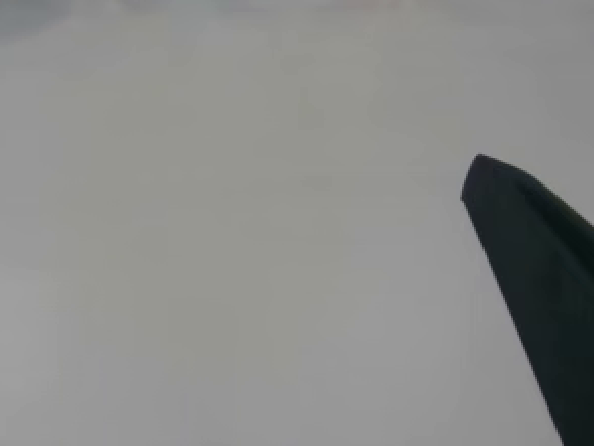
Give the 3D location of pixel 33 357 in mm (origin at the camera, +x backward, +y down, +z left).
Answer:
(-247, 54, 104)

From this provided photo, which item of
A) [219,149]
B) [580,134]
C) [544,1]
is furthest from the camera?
[544,1]

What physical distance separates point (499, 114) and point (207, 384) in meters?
0.243

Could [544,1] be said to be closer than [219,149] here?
No

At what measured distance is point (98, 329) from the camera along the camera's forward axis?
0.261m

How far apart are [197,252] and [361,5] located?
0.265 metres

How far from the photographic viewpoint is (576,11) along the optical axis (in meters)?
0.501

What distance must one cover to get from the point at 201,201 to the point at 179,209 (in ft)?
0.040

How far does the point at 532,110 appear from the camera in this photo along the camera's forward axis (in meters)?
0.408

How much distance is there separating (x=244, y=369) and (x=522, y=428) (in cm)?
10.2

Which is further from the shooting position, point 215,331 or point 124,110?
point 124,110

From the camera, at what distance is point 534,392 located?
273mm

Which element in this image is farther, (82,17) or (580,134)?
(82,17)

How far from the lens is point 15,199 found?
305 millimetres

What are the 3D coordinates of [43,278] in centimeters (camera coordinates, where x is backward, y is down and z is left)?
(-27.4, 2.5, 11.1)

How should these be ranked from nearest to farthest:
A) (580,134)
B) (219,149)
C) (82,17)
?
(219,149)
(580,134)
(82,17)

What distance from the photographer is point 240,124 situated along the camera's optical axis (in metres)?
0.367

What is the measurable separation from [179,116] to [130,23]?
0.365ft

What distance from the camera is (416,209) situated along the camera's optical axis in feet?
1.105

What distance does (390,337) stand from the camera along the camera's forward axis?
281 mm

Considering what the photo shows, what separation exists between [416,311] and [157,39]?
0.247 metres

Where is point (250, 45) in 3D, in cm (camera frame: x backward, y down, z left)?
(-42.8, -11.6, 3.1)

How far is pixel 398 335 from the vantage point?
282 mm
